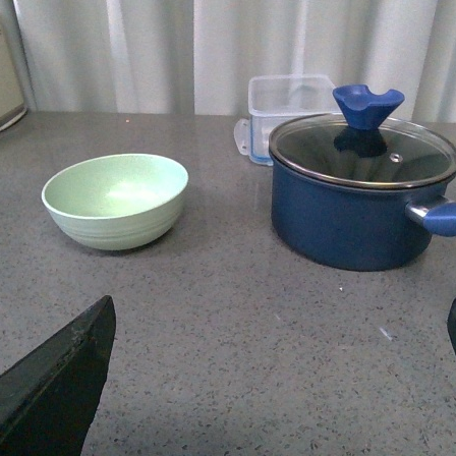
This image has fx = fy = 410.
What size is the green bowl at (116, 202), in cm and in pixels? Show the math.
Real size ~ 12.1 cm
Opposite edges: (43, 202), (183, 202)
Size in pixels = 183 - 43 = 140 px
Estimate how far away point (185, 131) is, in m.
0.672
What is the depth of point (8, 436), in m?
0.061
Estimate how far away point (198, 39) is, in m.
0.675
